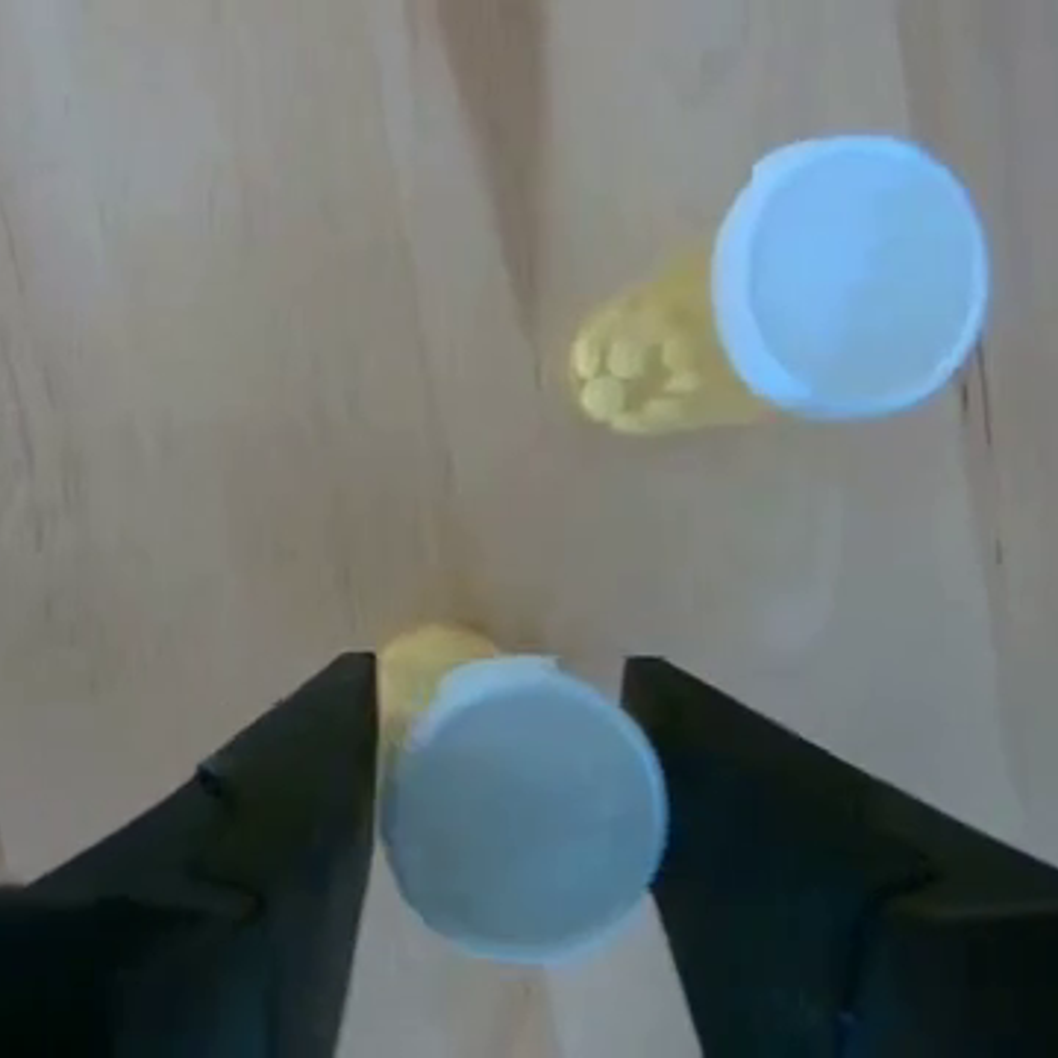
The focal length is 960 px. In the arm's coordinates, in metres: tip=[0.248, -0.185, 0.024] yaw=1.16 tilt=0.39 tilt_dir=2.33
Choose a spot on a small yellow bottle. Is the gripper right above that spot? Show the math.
Small yellow bottle: at (512, 809)
Where the gripper would land: (518, 703)
Error right in the picture ≈ -0.007 m
Error up in the picture ≈ -0.005 m
Picture right, in the arm's axes = (cos(yaw), sin(yaw)) = (cos(1.16), sin(1.16)) = (0.399, 0.917)
Picture up, in the arm's axes = (-sin(yaw), cos(yaw)) = (-0.917, 0.399)
Move = error right * picture right + error up * picture up = -0.007 * (0.399, 0.917) + (-0.005) * (-0.917, 0.399) = (0.002, -0.008) m
Goal = tip + move = (0.248, -0.185) + (0.002, -0.008) = (0.250, -0.193) m
Length of the move = sqrt(0.002^2 + (-0.008)^2) = 0.008 m
Lined up (within 0.02 m)? 0.008 < 0.02, so yes
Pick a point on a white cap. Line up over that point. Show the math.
White cap: at (395, 839)
Where the gripper would land: (518, 703)
Error right in the picture ≈ -0.016 m
Error up in the picture ≈ -0.008 m
Picture right, in the arm's axes = (cos(yaw), sin(yaw)) = (cos(1.16), sin(1.16)) = (0.399, 0.917)
Picture up, in the arm's axes = (-sin(yaw), cos(yaw)) = (-0.917, 0.399)
Move = error right * picture right + error up * picture up = -0.016 * (0.399, 0.917) + (-0.008) * (-0.917, 0.399) = (0.001, -0.018) m
Goal = tip + move = (0.248, -0.185) + (0.001, -0.018) = (0.249, -0.203) m
Length of the move = sqrt(0.001^2 + (-0.018)^2) = 0.018 m
Lined up before moving (within 0.02 m)? 0.018 < 0.02, so yes
